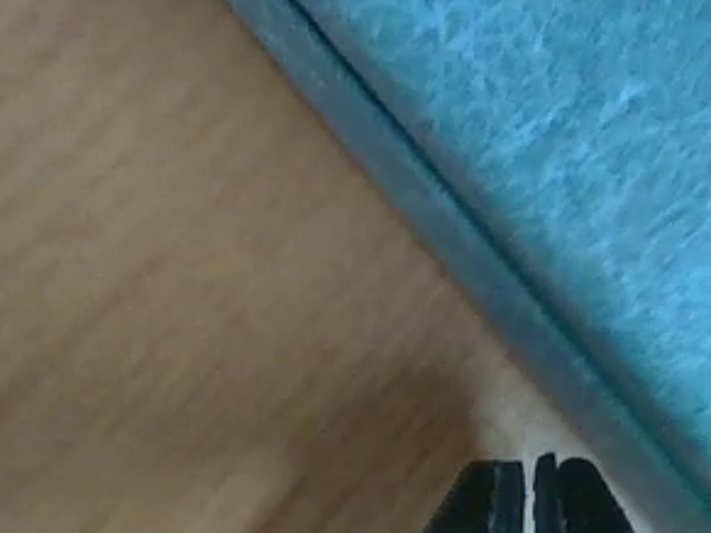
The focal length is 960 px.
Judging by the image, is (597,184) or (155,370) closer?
(597,184)

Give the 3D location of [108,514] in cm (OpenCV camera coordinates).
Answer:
(-2.3, 2.3, 9.8)

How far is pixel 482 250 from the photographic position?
0.082 meters

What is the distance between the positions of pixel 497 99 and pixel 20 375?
53mm

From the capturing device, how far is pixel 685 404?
0.075 metres

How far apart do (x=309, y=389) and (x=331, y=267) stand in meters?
0.013

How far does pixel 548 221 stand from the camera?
0.072 meters

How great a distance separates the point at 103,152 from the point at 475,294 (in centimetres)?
3.8

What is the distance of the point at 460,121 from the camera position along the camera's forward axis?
0.230ft

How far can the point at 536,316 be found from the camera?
0.270 feet

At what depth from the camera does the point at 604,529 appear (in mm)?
76

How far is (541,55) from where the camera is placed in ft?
0.226

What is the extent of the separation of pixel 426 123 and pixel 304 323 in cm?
3.5

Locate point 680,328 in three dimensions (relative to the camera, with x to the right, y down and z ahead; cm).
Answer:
(2.5, 0.5, 7.3)

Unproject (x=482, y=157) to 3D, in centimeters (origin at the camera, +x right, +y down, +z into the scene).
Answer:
(1.0, -0.8, 7.1)

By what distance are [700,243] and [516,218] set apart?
15 mm

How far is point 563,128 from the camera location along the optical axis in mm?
70

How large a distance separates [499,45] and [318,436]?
4.9 cm

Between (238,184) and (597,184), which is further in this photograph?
(238,184)

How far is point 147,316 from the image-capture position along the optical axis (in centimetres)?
9.7

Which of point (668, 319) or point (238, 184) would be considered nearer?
point (668, 319)
